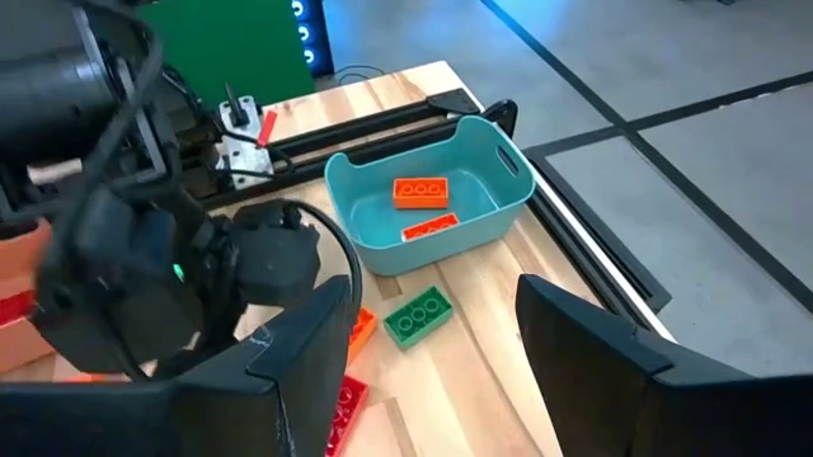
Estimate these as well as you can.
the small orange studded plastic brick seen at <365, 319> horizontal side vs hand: Left
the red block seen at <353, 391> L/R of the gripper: Left
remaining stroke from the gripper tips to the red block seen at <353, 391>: 0.193 m
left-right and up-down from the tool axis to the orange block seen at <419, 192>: 0.007 m right and 0.084 m down
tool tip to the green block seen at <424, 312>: 0.302 m
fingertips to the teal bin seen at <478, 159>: 0.431 m
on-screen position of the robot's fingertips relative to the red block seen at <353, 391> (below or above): Above
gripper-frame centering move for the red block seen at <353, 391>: 0.056 m left and 0.209 m down
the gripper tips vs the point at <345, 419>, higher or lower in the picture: Higher
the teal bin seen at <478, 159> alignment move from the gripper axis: 0.080 m right and 0.050 m down
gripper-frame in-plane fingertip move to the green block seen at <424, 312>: 0.008 m right and 0.166 m down
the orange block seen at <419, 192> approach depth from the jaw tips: 0.388 m
